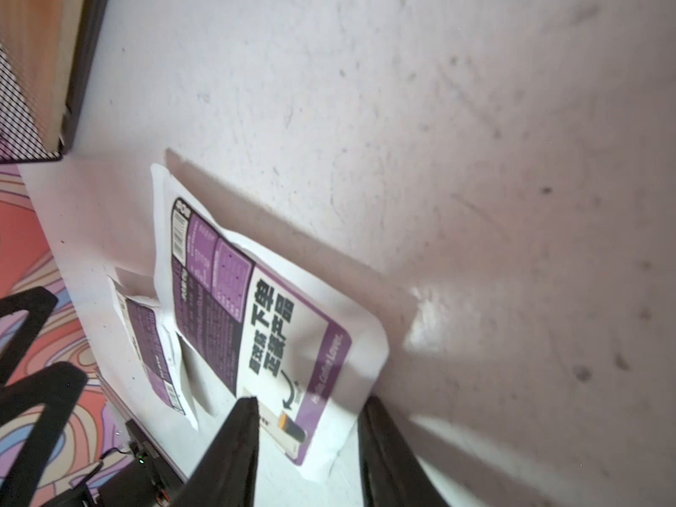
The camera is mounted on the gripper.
Tell me if the point at x=83, y=261 is farther away than the point at x=477, y=82.

Yes

Can you tell how far the point at x=477, y=284 is from the camera? Use a full sentence.

The point at x=477, y=284 is at a depth of 6.9 centimeters.

Looking at this photo, what's the depth of the point at x=293, y=226? Use a full sentence.

Measured from the camera, the point at x=293, y=226 is 9.6 centimeters away.

camera to the point at x=168, y=74 distance pls
Use a full sentence.

From the lens, the point at x=168, y=74 is about 11.0 centimeters away.

How far away does the point at x=226, y=288 sit from the point where this was shot? Use a full sentence.

From where the picture was taken, the point at x=226, y=288 is about 11.2 centimeters away.

the depth at the point at x=484, y=59? Use a full sentence.

From where the picture was taken, the point at x=484, y=59 is about 5.5 centimeters away.

